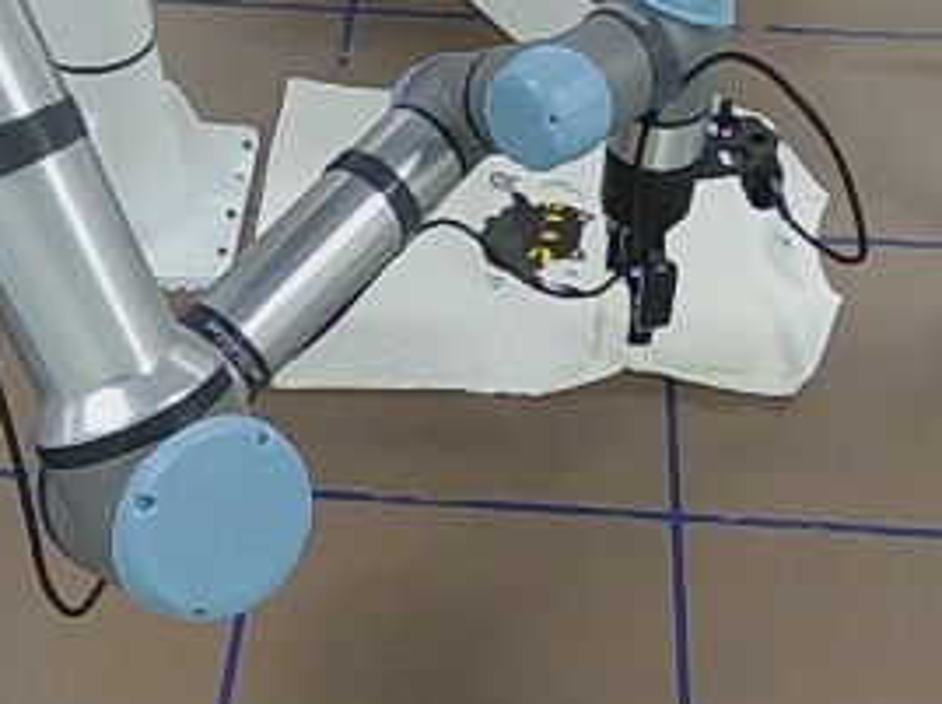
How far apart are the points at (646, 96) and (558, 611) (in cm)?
47.7
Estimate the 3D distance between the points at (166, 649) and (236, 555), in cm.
46.9
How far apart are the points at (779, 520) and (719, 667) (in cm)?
17.8
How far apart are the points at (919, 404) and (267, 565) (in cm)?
85.2
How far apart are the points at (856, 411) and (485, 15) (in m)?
0.772
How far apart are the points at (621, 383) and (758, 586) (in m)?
0.269
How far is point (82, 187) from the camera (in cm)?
65.1
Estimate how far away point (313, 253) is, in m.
0.887
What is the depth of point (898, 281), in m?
1.424
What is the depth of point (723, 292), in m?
1.404
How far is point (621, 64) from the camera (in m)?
0.848
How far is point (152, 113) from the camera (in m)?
1.345
